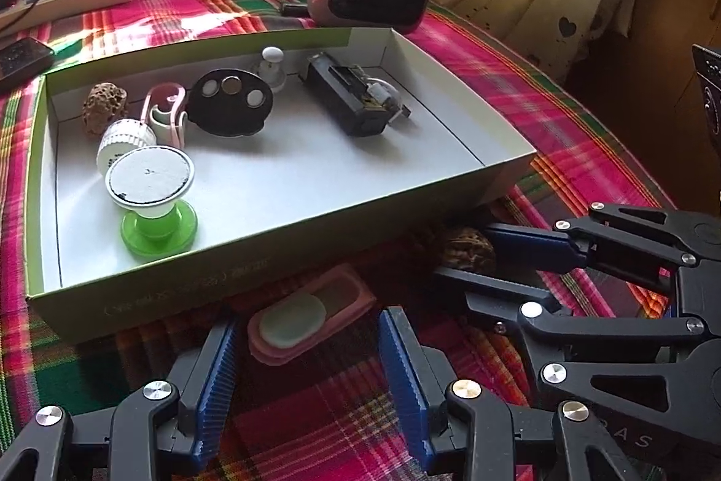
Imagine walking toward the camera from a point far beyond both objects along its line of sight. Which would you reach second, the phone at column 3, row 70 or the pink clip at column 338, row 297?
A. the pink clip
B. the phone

A. the pink clip

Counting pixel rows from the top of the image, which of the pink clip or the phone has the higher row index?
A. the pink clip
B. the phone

A. the pink clip

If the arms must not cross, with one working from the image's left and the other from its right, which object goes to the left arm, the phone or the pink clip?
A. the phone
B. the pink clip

A. the phone

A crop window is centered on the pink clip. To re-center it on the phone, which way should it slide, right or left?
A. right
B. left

B. left

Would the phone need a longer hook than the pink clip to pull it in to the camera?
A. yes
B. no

A. yes

